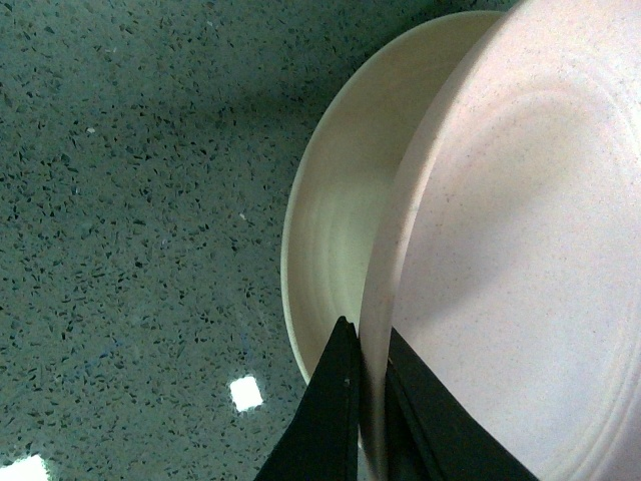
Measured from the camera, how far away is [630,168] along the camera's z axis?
16.0 cm

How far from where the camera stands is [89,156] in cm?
15.0

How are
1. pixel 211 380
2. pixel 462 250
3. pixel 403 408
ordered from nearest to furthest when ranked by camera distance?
pixel 403 408 → pixel 462 250 → pixel 211 380

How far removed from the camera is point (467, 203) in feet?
0.411

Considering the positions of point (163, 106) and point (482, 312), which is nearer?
point (482, 312)

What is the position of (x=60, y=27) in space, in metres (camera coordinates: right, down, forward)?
(-0.095, -0.080, 0.145)

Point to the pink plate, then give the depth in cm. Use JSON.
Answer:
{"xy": [521, 252], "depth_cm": 14.1}

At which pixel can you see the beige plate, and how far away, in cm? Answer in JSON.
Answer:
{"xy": [336, 200], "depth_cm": 17.3}

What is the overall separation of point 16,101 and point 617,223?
0.234 m

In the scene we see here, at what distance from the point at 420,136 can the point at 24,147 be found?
141 millimetres

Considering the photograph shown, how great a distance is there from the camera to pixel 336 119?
0.525 feet

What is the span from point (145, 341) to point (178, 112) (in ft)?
0.306

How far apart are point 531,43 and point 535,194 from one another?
5.2 centimetres

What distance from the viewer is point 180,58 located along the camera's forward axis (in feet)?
0.525

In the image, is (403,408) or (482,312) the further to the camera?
(482,312)

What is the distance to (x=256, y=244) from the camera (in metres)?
0.176

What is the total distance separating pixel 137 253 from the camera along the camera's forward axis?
15.8 centimetres

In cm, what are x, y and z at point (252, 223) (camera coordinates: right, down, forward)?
(-2.9, -1.0, 17.5)

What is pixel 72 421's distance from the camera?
15.2 cm
